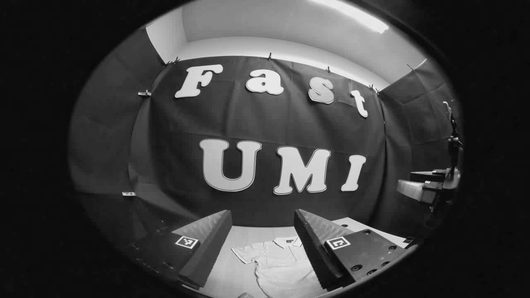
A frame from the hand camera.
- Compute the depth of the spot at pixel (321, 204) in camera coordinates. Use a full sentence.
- The z-distance from the camera to the spot at pixel (321, 204) is 80.1 centimeters.
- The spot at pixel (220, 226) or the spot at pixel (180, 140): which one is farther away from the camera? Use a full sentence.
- Between the spot at pixel (220, 226) and the spot at pixel (180, 140), the object deeper in the scene is the spot at pixel (180, 140).
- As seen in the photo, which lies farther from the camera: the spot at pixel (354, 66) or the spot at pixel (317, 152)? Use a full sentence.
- Comparing how far the spot at pixel (354, 66) and the spot at pixel (317, 152) are from the camera, the farther is the spot at pixel (354, 66).
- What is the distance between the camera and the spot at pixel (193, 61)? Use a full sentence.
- In camera coordinates, the spot at pixel (193, 61) has a depth of 67.0 centimeters.
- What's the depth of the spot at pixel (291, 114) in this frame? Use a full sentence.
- In this image, the depth of the spot at pixel (291, 114) is roughly 77.1 centimeters.
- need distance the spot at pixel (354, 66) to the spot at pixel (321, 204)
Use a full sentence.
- Measured point to point, the spot at pixel (354, 66) and the spot at pixel (321, 204) are 159.3 centimeters apart.
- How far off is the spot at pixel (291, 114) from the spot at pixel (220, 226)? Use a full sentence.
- The estimated distance from the spot at pixel (291, 114) to the spot at pixel (220, 226) is 77.0 centimeters.
